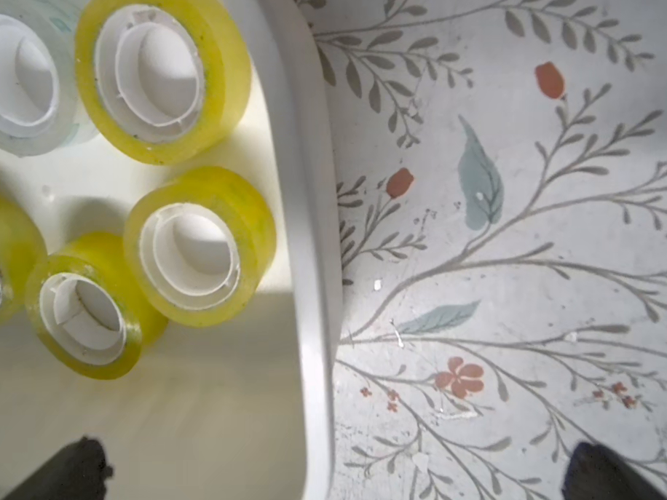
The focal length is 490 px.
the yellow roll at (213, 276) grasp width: 0.049 metres.
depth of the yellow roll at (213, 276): 0.170 metres.
